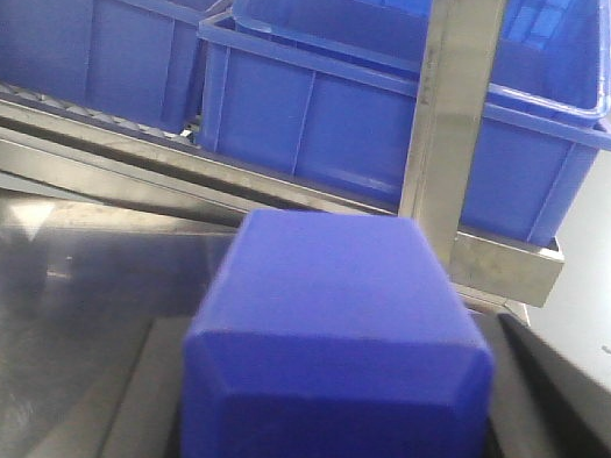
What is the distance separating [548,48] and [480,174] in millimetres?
348

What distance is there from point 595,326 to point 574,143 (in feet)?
4.486

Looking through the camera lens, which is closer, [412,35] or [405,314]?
[405,314]

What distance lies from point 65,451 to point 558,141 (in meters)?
0.625

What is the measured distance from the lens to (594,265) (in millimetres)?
2084

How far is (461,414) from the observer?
7.3 centimetres

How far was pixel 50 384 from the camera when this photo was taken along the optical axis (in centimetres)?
43.3

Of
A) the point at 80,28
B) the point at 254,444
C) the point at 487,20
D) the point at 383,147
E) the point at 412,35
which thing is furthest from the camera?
the point at 412,35

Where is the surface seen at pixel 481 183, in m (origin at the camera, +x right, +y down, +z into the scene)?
(0.199, -0.052, 0.647)

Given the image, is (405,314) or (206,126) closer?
(405,314)

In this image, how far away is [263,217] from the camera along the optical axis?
0.376ft

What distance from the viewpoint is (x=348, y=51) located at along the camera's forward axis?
615mm

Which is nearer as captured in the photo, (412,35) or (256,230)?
(256,230)

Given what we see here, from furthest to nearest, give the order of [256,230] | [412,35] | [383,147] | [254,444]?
[412,35]
[383,147]
[256,230]
[254,444]

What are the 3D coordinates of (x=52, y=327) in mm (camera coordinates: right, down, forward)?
(-206, 80, 487)

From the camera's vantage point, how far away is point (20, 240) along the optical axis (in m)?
0.597

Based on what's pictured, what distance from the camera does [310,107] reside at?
65.1cm

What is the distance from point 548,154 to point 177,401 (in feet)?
2.007

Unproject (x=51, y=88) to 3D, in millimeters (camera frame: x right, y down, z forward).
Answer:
(-327, -182, 751)

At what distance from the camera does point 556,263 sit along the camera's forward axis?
0.644m

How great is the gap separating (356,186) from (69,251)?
1.050ft

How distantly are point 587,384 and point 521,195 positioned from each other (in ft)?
1.958

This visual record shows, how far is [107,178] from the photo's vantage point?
0.677 meters
